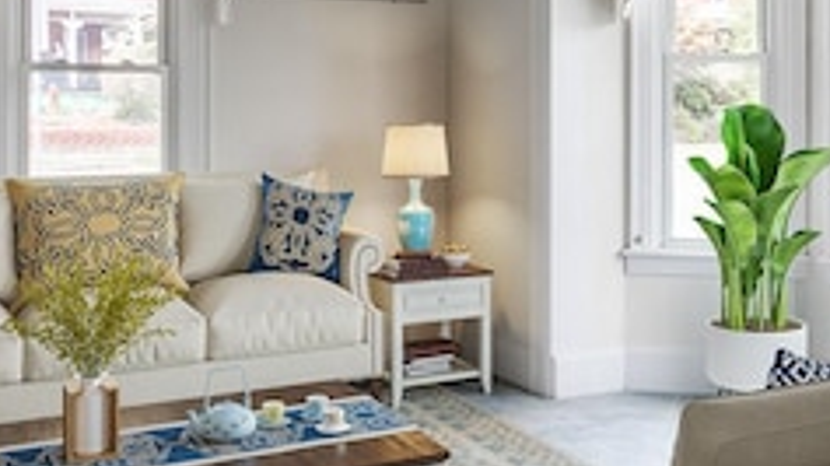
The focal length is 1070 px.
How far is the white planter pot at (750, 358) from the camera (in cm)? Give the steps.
Opposite edges: (705, 354), (807, 354)
Actual span ≈ 40.1 cm
Span in pixels = 807 - 705 = 102 px
Depth = focal length · actual span / span in pixels = 1070 · 40.1 / 102 = 420.7 cm
